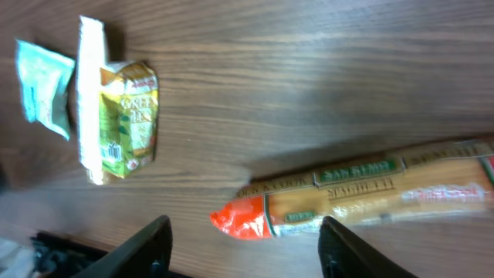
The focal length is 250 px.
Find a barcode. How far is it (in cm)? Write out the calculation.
Location: (110, 151)
Edge pixels: (101, 151), (120, 151)
Apparent size = 120 - 101 = 19 px
Actual size ~ 2.2 cm
Depth = focal length * actual size / apparent size = 250 * 2.2 / 19 = 28.9 cm
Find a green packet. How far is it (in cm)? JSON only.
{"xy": [117, 85], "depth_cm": 26.5}
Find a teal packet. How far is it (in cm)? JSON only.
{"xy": [45, 68], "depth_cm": 32.5}
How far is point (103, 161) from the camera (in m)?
0.299
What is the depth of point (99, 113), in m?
0.278
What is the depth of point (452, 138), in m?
0.221
